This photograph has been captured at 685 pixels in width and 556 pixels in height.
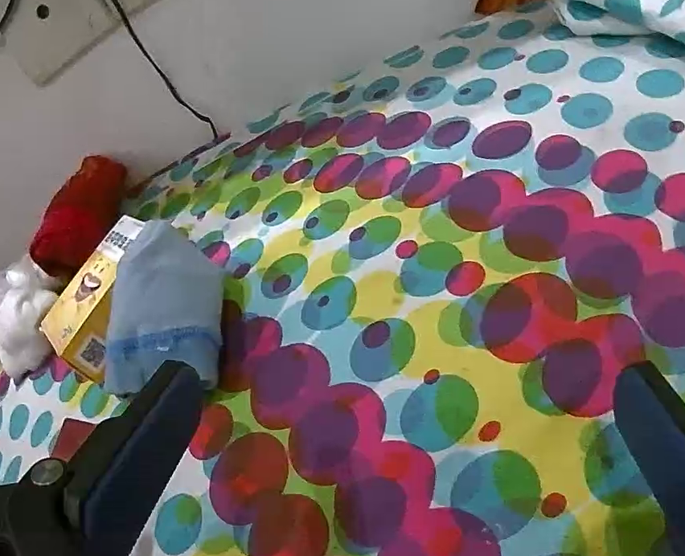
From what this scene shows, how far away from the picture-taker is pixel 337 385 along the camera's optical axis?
0.168 metres

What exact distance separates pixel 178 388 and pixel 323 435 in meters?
0.068

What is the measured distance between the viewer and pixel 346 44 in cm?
30.6

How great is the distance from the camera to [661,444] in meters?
0.078

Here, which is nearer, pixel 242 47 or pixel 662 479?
pixel 662 479

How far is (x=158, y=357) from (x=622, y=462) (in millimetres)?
158

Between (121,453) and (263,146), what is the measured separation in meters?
0.255

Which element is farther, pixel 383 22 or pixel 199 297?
pixel 383 22

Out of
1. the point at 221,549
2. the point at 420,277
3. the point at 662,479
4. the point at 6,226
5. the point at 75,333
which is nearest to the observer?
the point at 662,479

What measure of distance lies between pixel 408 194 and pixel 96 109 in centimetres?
25.5

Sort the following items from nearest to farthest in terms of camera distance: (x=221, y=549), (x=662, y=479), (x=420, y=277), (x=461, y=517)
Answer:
1. (x=662, y=479)
2. (x=461, y=517)
3. (x=221, y=549)
4. (x=420, y=277)

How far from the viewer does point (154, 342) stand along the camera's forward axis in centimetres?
17.9

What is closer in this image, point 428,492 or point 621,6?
point 428,492

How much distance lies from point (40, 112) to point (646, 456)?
40.9 cm

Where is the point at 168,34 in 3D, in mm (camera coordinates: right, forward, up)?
(-122, 289, 158)

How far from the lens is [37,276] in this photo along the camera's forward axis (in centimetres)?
31.3

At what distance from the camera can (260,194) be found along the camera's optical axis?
0.272 m

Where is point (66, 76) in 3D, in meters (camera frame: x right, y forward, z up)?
(-0.207, 0.299, 0.138)

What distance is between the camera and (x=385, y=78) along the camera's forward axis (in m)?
0.292

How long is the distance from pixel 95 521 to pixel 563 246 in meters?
0.155

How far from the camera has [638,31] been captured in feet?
0.651

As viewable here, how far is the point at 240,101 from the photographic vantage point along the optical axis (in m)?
0.331

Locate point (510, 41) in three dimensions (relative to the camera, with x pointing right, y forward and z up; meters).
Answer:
(0.097, 0.257, 0.140)
